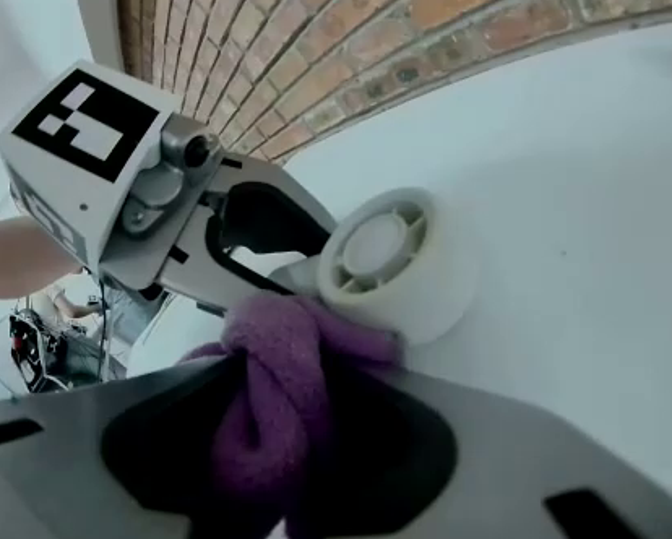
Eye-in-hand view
<question>Which of the spot at pixel column 286, row 392 and the spot at pixel column 460, row 59 is at the front, depth-wise? Return JSON.</question>
<answer>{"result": "spot at pixel column 286, row 392"}</answer>
<question>What distance separates the cloth at column 267, row 388 from the camera? I need it in centimetres. Roughly is fine. Return JSON.</question>
<answer>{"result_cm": 9}</answer>
<question>Compute the depth of the spot at pixel column 468, row 44 in camera coordinates. I need it in centimetres. Roughly is fine. Return JSON.</question>
<answer>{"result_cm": 21}</answer>
